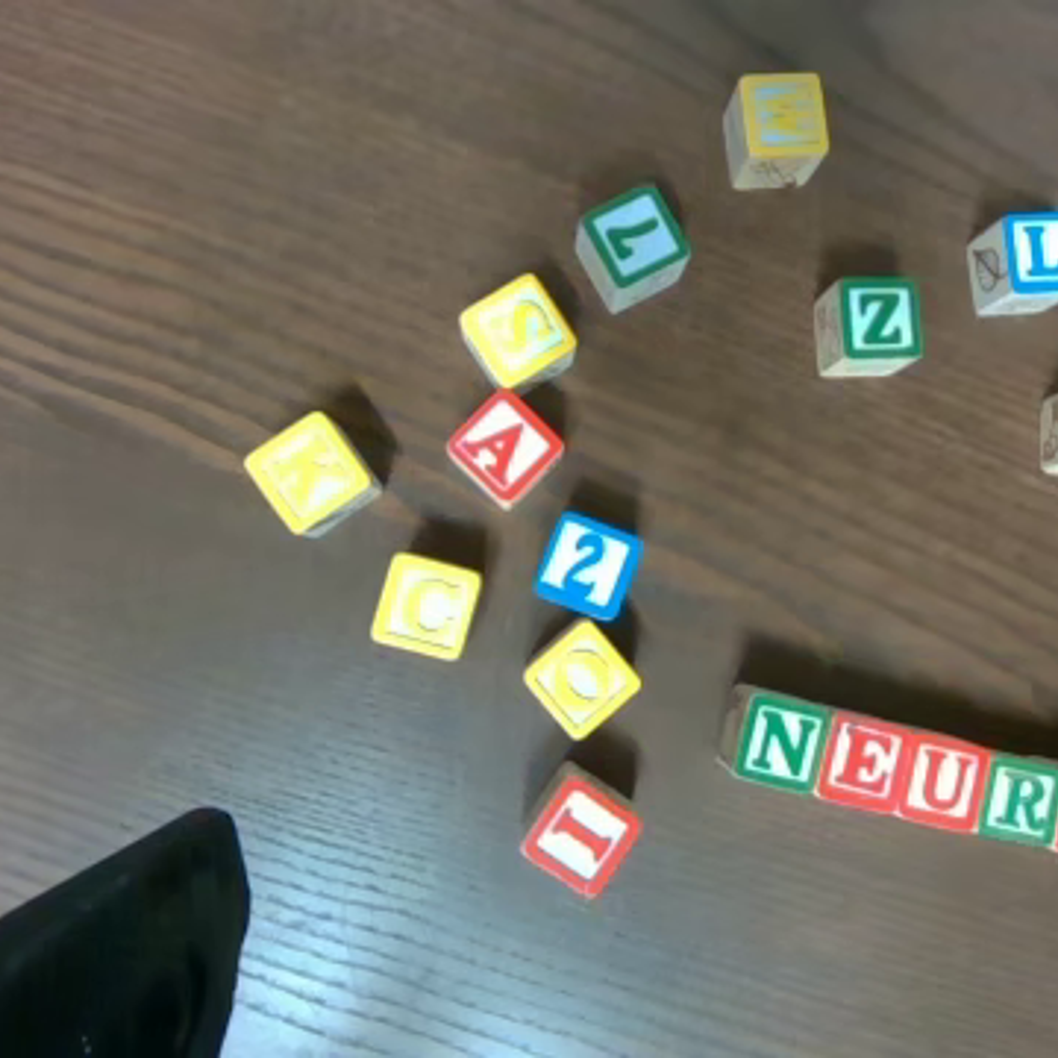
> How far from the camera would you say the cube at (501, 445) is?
320 millimetres
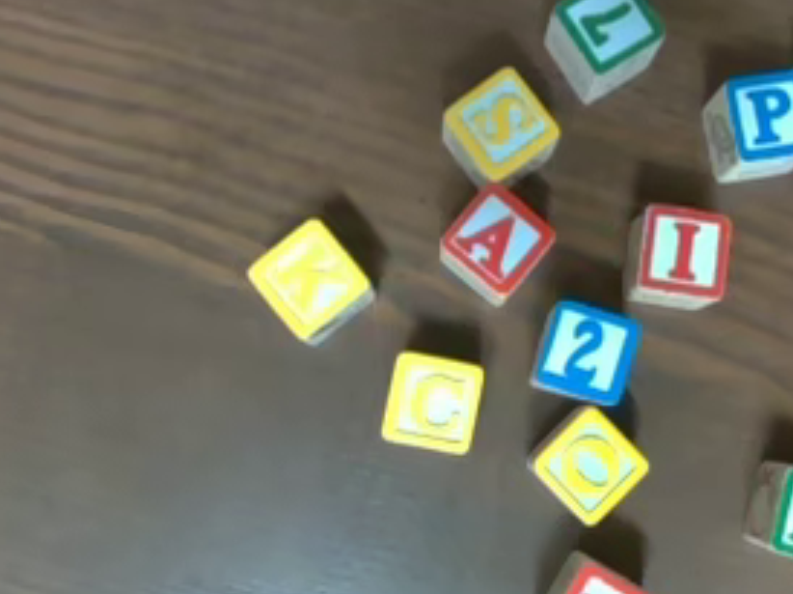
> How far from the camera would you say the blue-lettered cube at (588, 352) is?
318 millimetres
